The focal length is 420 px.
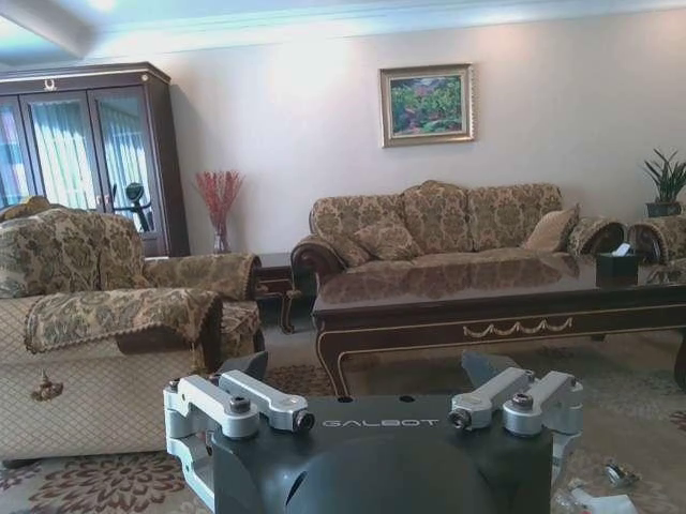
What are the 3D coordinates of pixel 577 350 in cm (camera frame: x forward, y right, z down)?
(236.2, 130.6, 49.4)

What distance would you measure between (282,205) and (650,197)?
127.59 inches

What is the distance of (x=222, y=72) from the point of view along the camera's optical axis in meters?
3.54

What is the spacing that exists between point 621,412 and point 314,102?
120.35 inches

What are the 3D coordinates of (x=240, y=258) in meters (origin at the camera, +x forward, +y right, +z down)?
(2.319, -0.570, -0.023)

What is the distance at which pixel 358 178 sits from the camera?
3.69 meters

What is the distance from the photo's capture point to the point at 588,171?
12.072 ft

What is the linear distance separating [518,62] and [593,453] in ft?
10.51

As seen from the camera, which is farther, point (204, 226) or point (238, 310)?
point (204, 226)

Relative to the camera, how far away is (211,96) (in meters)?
3.57

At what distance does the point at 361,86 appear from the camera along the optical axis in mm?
3570

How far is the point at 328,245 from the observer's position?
9.623ft

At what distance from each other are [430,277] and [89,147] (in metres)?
2.80

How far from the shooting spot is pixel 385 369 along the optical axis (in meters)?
2.32

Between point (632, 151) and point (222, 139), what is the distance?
3560 millimetres

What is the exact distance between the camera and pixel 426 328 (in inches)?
68.88

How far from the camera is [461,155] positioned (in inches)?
144.39

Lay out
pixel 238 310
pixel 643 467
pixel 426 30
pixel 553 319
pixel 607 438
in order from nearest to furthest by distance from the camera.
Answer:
pixel 643 467 < pixel 607 438 < pixel 553 319 < pixel 238 310 < pixel 426 30

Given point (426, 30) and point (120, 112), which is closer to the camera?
point (120, 112)

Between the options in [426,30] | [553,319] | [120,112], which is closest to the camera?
[553,319]

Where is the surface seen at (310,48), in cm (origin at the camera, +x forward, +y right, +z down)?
(352.1, -28.7, -179.3)

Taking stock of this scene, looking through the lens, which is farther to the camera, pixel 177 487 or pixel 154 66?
pixel 154 66

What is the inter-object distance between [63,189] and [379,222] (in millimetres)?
2539
